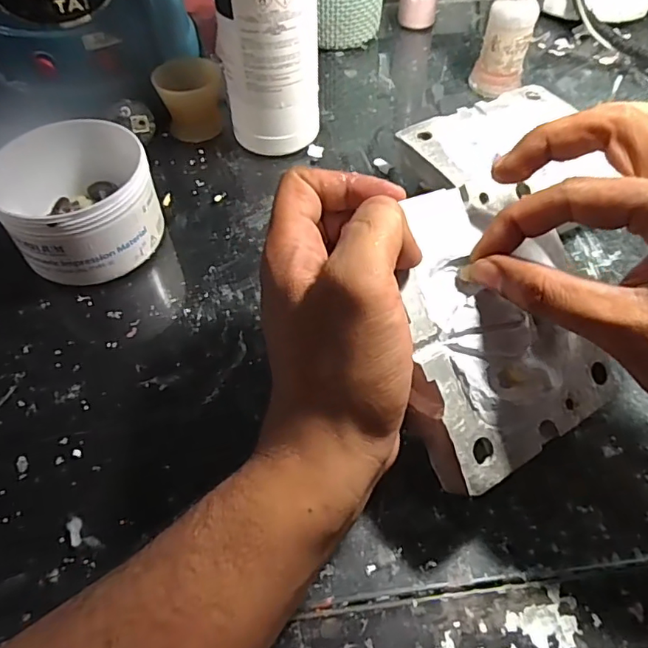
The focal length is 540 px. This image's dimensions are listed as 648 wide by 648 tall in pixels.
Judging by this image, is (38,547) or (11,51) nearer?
(38,547)

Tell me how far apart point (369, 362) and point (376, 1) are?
44.3 centimetres

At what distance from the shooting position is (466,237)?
0.243 m

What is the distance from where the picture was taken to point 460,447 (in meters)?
0.224

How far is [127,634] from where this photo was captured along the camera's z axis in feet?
0.551

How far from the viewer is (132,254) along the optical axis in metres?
0.332

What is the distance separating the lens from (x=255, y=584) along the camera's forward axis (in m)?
0.176

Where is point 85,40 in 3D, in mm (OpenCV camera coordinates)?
(-175, -208, 385)

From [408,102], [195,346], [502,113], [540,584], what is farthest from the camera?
[408,102]

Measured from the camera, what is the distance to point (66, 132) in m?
0.332

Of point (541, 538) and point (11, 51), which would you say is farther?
point (11, 51)

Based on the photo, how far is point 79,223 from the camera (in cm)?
29.3

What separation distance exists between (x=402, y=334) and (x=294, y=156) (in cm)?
26.9

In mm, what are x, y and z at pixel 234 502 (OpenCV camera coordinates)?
(-31, 61, 185)

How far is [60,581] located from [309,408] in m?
0.147

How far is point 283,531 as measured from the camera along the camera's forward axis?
0.179 meters

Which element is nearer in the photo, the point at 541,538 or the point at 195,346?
the point at 541,538

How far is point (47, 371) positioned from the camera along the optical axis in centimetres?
30.2

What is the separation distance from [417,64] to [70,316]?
0.436m

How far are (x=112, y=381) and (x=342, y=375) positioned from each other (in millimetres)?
167

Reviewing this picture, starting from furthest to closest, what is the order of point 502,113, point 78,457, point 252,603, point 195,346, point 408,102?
point 408,102 → point 502,113 → point 195,346 → point 78,457 → point 252,603

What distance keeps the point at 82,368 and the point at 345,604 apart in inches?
7.30

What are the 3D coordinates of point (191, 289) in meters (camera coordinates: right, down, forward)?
(-0.083, -0.022, 0.334)
